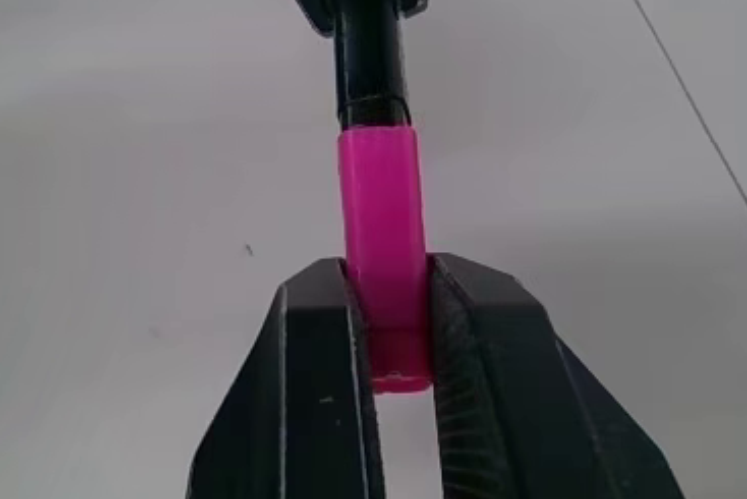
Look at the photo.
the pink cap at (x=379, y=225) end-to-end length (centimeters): 3.2
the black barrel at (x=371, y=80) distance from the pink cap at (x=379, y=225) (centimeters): 2.2
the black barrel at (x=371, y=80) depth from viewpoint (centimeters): 10.6
